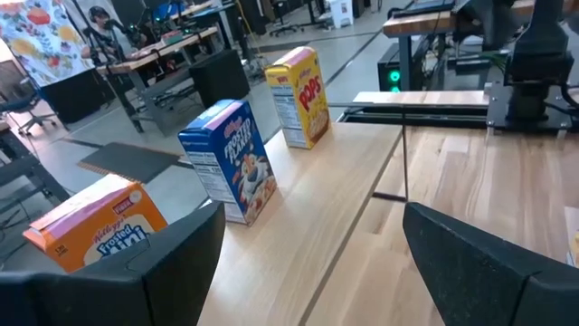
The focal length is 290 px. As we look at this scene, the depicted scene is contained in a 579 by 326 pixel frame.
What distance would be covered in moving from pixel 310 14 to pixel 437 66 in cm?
409.7

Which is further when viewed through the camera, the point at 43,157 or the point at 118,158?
the point at 43,157

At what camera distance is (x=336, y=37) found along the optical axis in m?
4.967

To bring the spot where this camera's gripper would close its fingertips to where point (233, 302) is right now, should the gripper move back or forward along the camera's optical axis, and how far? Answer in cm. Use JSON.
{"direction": "forward", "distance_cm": 14.4}

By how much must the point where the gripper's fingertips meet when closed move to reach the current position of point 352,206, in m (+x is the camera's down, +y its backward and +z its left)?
(0.025, -0.204, -0.055)

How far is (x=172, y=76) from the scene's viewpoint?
3333 millimetres

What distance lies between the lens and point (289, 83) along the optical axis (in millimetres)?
374

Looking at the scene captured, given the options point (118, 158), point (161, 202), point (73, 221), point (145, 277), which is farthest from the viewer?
point (118, 158)

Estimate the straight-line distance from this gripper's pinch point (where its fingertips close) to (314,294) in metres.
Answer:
0.162

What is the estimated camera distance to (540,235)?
388mm

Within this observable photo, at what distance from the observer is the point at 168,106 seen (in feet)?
11.823

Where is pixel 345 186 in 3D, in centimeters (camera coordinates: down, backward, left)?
(2.5, -34.3, -6.3)

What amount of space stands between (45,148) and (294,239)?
5.052 m

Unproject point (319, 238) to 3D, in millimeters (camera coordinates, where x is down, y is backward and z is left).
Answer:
(72, -290, -28)

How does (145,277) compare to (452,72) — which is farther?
(452,72)

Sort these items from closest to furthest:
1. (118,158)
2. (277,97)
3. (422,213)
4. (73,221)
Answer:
(422,213) → (73,221) → (277,97) → (118,158)

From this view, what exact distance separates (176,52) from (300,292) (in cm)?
391.6

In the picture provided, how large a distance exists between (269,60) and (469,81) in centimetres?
295.3

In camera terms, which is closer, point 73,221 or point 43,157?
point 73,221

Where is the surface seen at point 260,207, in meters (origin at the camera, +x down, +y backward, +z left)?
(0.049, -0.341, 0.036)

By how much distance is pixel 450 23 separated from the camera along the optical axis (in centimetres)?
140.0

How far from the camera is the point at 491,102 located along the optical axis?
632 mm

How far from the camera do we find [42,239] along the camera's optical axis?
0.188 m

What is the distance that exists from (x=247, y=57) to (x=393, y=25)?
120.08 inches

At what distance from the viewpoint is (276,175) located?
0.397 metres

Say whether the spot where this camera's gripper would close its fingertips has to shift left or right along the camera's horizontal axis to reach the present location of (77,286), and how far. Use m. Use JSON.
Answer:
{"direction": "left", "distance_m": 0.042}

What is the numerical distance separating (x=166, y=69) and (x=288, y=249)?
3698 mm
